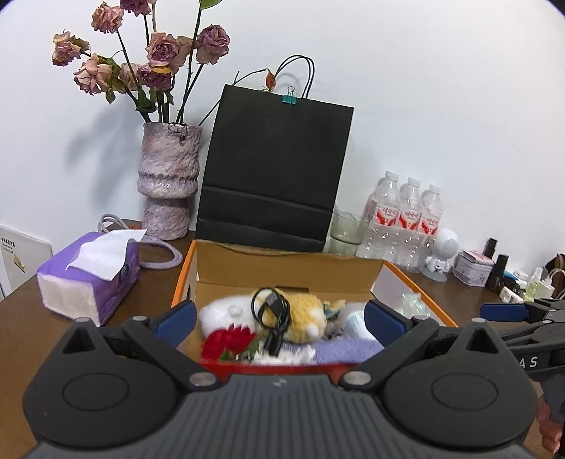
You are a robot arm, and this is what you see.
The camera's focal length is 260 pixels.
What's the z-distance of the surface at x=149, y=230 from the camera, in cm? No need to be exact.
51
Which has more distance from the camera: the surface at x=336, y=150 or the red flower at pixel x=227, y=340?
surface at x=336, y=150
Estimate how far from the lens the surface at x=356, y=75 is. Use cm. No need to be exact.
50
From where this photo was taken, how far away is the surface at x=479, y=82, in cm? No need to be exact.
48
please estimate depth for the surface at x=342, y=42
Use cm. No need to be exact.
47
At what distance from the camera does the surface at x=159, y=149 appear, in cm? No need to be exact.
44
